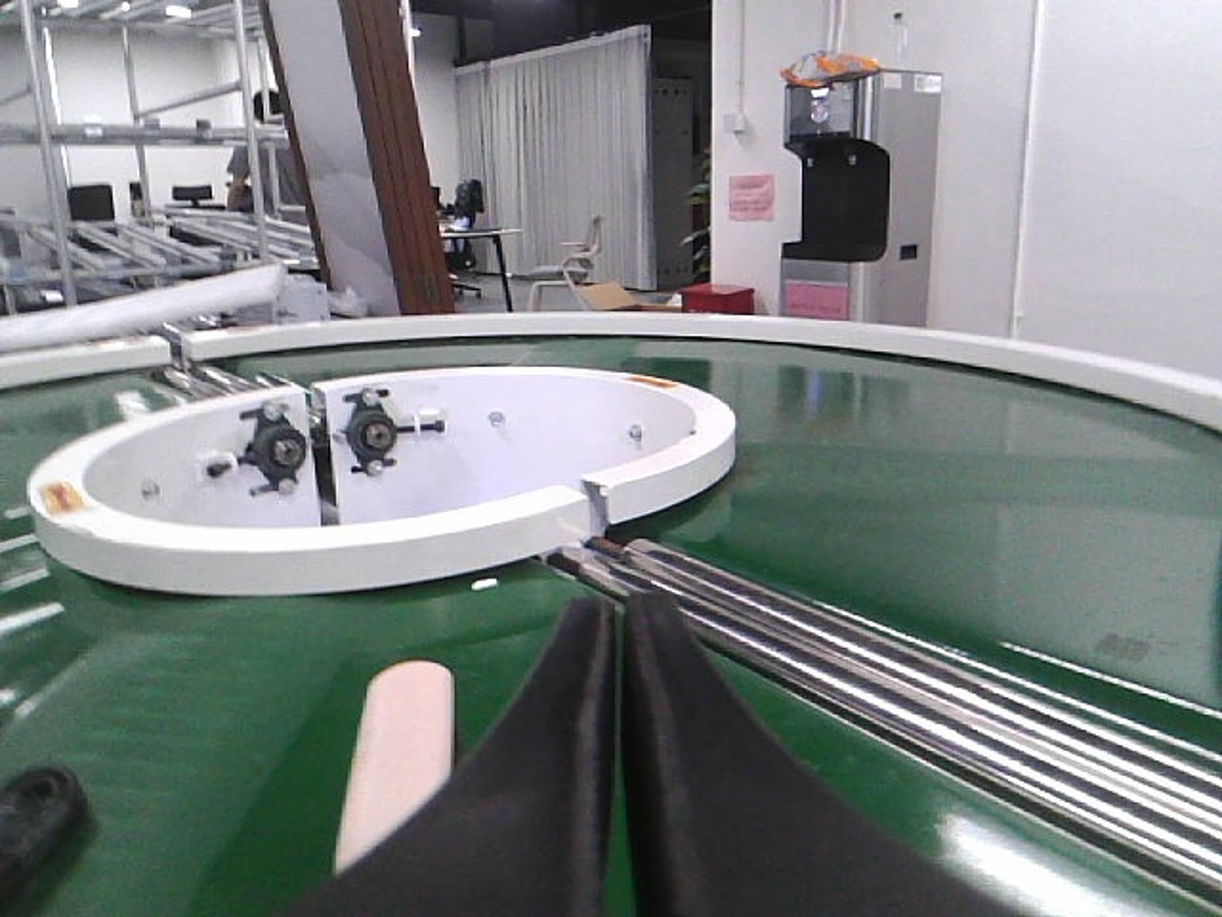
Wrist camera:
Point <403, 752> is 0.056 m above the tabletop.
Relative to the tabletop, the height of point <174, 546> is 0.038 m.
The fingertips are 0.210 m off the tabletop.
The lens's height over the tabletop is 0.270 m.
